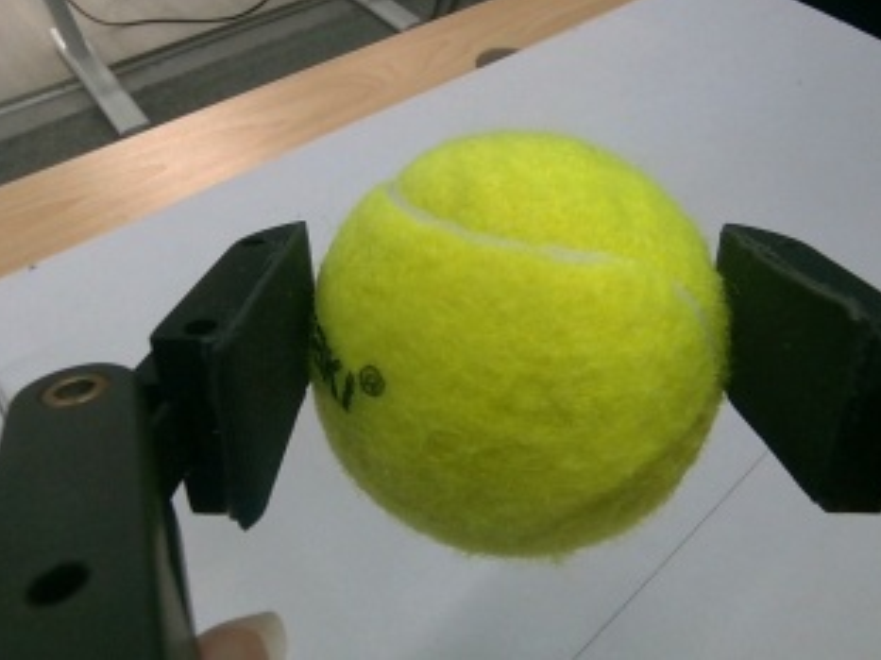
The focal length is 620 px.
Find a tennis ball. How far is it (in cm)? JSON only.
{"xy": [519, 338], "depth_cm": 6.6}
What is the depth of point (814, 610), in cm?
22.9
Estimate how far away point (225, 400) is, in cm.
7.4
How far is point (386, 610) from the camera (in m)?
0.218
